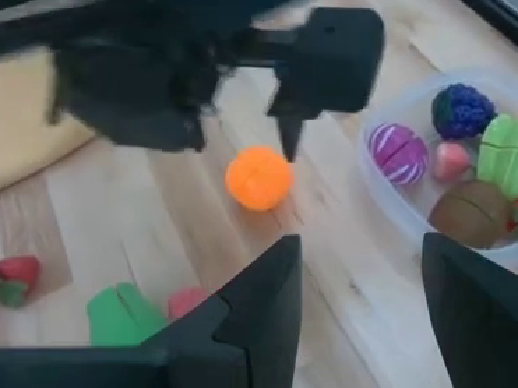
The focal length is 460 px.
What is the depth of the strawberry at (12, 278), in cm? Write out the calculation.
Real size ~ 3.8 cm
Opposite edges: (12, 257), (12, 307)
Size in the image = 307 - 257 = 50 px
Depth = focal length * real size / size in the image = 460 * 3.8 / 50 = 35.0 cm
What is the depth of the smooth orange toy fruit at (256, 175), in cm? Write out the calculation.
Real size ~ 5.0 cm
Opposite edges: (237, 156), (281, 200)
Size in the image = sqrt((281 - 237)**2 + (200 - 156)**2) = 62 px
Depth = focal length * real size / size in the image = 460 * 5.0 / 62 = 37.1 cm
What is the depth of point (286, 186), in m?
0.368
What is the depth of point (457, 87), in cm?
40.1
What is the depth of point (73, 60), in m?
0.182
